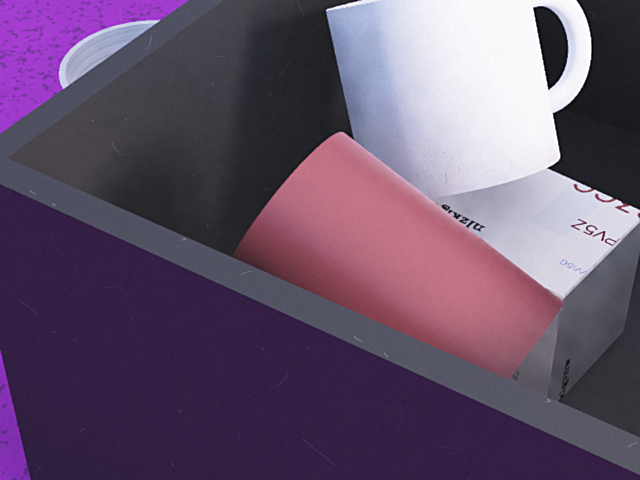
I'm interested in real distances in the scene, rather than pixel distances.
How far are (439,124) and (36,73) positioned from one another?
0.360 m

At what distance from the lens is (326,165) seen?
44.0cm

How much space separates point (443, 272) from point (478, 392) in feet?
0.266

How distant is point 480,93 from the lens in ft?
1.643

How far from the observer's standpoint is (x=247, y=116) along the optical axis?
0.564 metres

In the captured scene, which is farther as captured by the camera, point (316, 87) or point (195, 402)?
point (316, 87)

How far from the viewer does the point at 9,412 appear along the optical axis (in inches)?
22.71

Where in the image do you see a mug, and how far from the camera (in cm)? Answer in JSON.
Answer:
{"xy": [455, 87], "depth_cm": 49.9}

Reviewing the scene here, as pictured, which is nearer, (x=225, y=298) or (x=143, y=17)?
(x=225, y=298)

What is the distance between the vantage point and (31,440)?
20.51 inches

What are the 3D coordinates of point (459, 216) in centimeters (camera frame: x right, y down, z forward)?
(6.0, -1.0, 56.0)

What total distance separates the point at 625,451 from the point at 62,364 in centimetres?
21.8

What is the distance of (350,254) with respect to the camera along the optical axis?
1.411 feet

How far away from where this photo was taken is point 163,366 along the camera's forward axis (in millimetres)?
433

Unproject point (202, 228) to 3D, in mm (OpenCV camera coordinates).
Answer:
(-51, -5, 566)

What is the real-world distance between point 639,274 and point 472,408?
308mm

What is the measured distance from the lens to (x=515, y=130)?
0.508 metres

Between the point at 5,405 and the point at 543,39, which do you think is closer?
the point at 5,405
